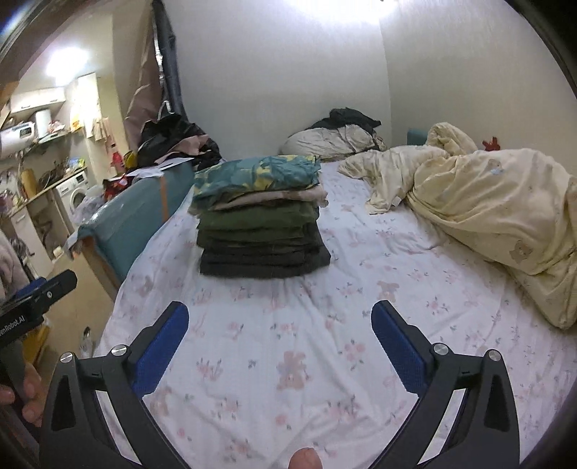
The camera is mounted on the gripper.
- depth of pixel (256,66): 46.0 in.
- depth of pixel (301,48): 43.6 in.
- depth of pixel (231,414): 10.3 in.
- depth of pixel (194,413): 10.1 in.
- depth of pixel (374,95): 51.0 in.
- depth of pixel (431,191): 21.2 in.
